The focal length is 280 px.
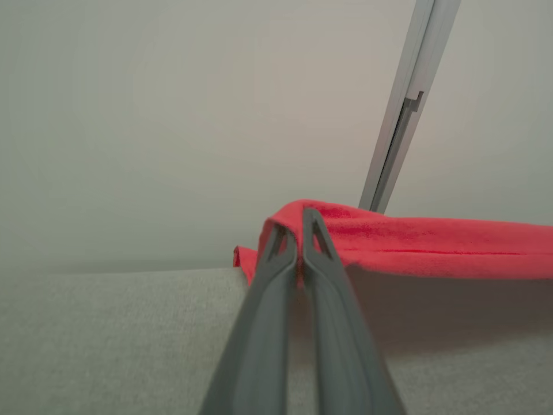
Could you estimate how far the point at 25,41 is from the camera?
0.380 metres

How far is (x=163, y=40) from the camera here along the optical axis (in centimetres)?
38.9

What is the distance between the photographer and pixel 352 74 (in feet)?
1.385

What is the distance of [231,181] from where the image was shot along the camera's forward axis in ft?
1.645

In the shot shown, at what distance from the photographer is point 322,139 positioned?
47.4 cm

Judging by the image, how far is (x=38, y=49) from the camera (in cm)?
38.6

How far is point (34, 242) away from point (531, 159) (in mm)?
958

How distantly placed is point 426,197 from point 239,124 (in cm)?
38.8

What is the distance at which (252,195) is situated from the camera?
0.517 meters

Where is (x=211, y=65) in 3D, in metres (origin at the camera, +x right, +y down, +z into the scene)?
(-0.092, -0.202, 0.408)

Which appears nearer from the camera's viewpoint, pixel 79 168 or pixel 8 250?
pixel 79 168

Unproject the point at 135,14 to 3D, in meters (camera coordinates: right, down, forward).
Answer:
(-0.183, -0.250, 0.372)

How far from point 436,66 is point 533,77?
190 millimetres

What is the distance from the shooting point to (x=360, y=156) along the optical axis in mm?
494

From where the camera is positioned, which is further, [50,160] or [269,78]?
[50,160]

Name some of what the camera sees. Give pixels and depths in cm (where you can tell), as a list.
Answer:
- red cloth [456, 245]
- slanted metal rail [404, 116]: 46.3 cm

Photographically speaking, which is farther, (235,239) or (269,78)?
(235,239)

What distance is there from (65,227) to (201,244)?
0.757 feet
